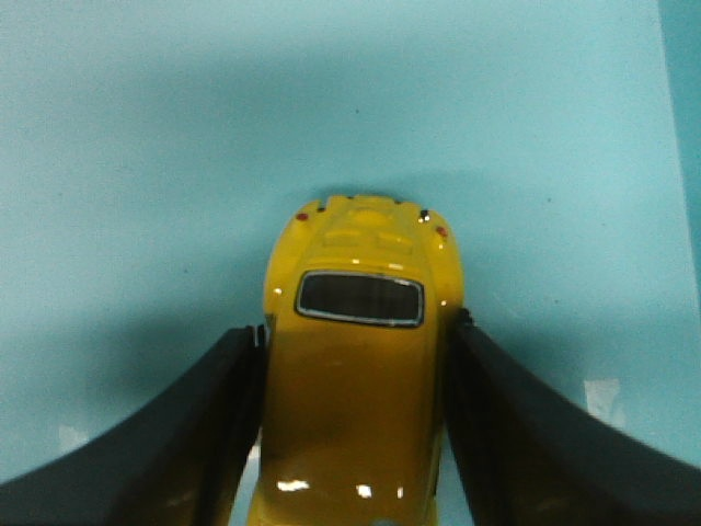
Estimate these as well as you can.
- Let me know the depth of the yellow beetle near (x=356, y=363). (in centimetres) Reply in plain English.
- That's 11cm.
- What distance is the point at (x=504, y=217) from the camera at (centimetres)? Reply in plain English.
- It's about 16cm away.
- The point at (x=632, y=398) or the point at (x=325, y=357), which one's closer? Reply in plain English.
- Closer: the point at (x=325, y=357)
